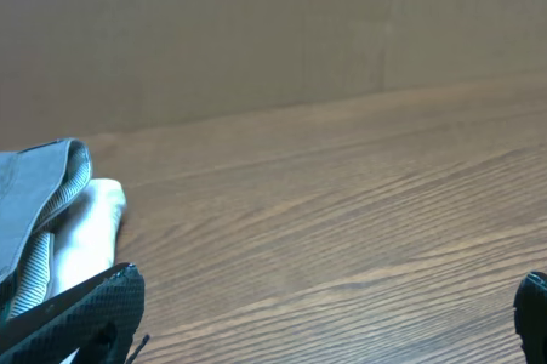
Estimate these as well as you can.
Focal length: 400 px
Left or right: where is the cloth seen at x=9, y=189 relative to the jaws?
Left

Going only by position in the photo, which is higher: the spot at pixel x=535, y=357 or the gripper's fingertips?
The gripper's fingertips

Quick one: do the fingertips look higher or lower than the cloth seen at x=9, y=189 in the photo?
Lower

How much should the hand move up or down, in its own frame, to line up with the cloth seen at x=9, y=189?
3.3 inches down

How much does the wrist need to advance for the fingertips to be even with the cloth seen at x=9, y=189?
6.9 inches

